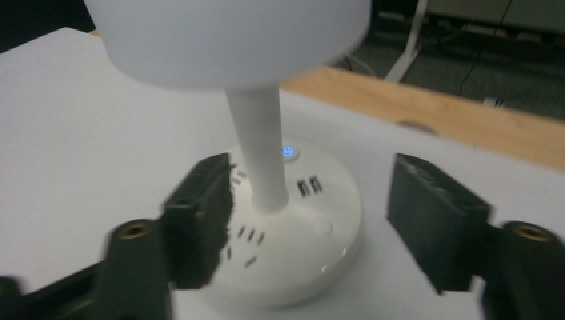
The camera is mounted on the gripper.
Q: Pixel [456, 207] vs pixel [36, 226]: is the first one nearer the camera? (Y/N)
A: Y
Q: Pixel [167, 51] is how far from the camera?
A: 7.5 cm
Q: Looking at this photo, would you say pixel [316, 184] is nearer to the camera than pixel [283, 134]? (Y/N)
A: Y
Q: What's the z-distance of pixel [72, 139] from the camera?
A: 28.0 cm
Q: Pixel [256, 270]: more than 30 cm from the lens or not? (Y/N)
A: N
